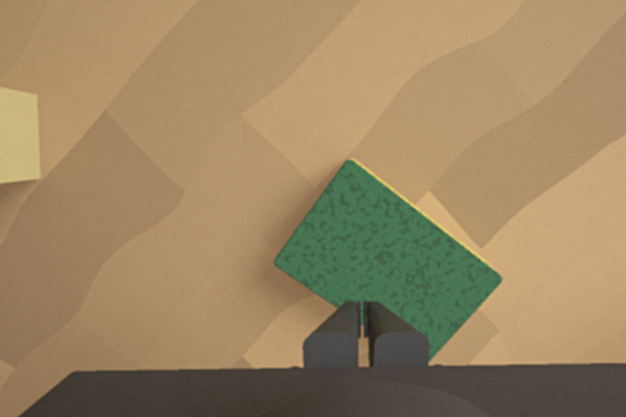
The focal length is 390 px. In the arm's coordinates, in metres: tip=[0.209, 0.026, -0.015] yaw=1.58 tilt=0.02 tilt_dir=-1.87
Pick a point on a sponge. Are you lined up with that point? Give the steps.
Sponge: pixel (387, 256)
Spot straight below the gripper: (361, 258)
Offset right in the image ≈ 0.014 m
Offset up in the image ≈ 0.002 m
Image right, in the arm's axes = (cos(yaw), sin(yaw)) = (cos(1.58), sin(1.58)) = (-0.009, 1.000)
Image up, in the arm's axes = (-sin(yaw), cos(yaw)) = (-1.000, -0.009)
Move = offset right × image right + offset up × image up = 0.014 × (-0.009, 1.000) + 0.002 × (-1.000, -0.009) = (-0.002, 0.014) m
Target = tip + move = (0.209, 0.026) + (-0.002, 0.014) = (0.207, 0.040) m
Length of the move = √((-0.002)² + 0.014²) = 0.014 m
Lined up (within 0.02 m)? 0.014 < 0.02, so yes
